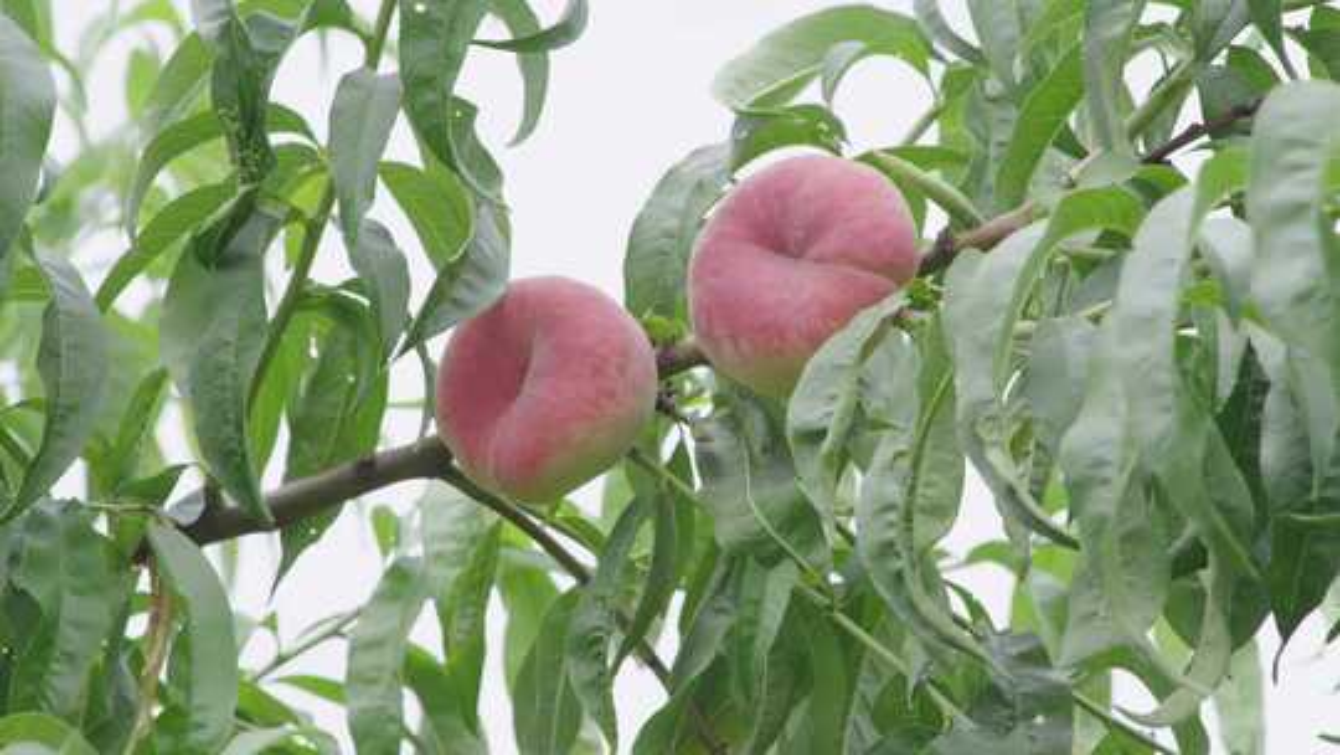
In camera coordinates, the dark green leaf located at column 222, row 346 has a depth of 1.15 meters.
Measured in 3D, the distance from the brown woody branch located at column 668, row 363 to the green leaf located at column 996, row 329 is 0.27 meters.
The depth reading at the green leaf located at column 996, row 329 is 1.01 meters.
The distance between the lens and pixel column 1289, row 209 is 0.93 meters.
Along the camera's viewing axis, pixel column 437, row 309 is 1.16 meters out.
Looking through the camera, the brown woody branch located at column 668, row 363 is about 1.27 meters away.
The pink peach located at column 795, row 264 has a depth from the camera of 1.19 meters.
